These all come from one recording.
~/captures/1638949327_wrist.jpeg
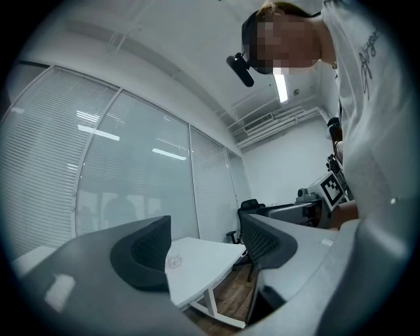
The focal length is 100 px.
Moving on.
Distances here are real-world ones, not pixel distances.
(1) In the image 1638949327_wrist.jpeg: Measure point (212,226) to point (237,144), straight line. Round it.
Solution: 2.5 m
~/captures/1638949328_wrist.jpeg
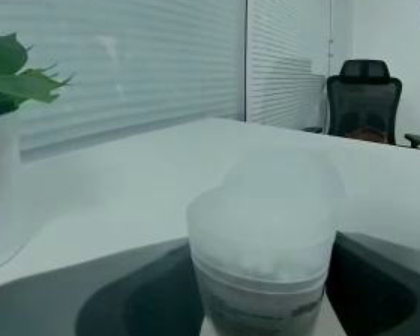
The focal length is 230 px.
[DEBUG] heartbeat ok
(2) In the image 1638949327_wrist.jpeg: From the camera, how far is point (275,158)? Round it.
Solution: 2.6 m
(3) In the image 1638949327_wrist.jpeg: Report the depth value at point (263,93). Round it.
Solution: 1.9 m
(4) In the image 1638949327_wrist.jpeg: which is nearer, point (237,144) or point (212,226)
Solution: Point (212,226)
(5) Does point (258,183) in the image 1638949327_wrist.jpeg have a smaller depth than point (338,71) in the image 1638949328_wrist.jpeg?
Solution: Nope
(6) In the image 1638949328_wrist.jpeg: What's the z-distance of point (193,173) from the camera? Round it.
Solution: 0.3 m
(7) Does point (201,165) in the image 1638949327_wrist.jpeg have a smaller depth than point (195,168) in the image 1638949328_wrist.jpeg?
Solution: Nope
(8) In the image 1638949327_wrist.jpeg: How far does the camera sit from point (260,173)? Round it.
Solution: 2.7 m
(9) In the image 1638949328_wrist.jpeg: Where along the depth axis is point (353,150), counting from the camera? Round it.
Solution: 0.3 m
